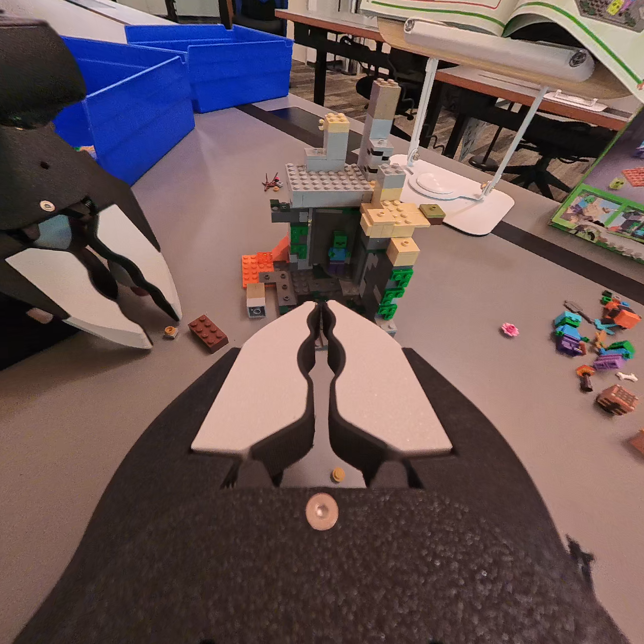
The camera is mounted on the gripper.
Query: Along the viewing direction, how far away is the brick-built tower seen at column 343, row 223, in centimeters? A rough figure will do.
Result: It's roughly 25 cm from the lens.
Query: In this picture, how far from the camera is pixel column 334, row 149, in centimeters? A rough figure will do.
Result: It's roughly 21 cm from the lens.
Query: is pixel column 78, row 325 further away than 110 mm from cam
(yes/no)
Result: yes
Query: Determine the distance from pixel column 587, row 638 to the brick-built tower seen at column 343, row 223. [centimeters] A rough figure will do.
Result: Just about 26 cm.
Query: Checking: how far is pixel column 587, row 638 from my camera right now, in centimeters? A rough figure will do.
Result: Approximately 4 cm.
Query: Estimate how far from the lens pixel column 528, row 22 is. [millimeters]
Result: 251 mm, roughly.
